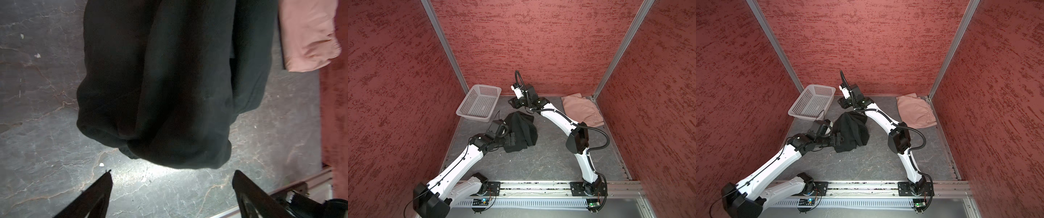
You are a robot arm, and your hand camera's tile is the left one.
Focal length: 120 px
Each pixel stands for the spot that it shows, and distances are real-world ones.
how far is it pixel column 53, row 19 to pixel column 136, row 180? 28.4 cm
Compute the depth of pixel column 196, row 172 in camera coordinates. 27.8 cm
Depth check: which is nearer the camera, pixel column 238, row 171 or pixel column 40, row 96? pixel column 238, row 171
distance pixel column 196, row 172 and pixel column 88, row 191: 24.6 cm
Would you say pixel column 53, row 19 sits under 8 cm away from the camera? no
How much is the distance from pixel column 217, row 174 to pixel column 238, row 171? 24.4 cm
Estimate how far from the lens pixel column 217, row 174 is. 30.0 cm
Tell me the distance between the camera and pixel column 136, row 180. 23.0 cm
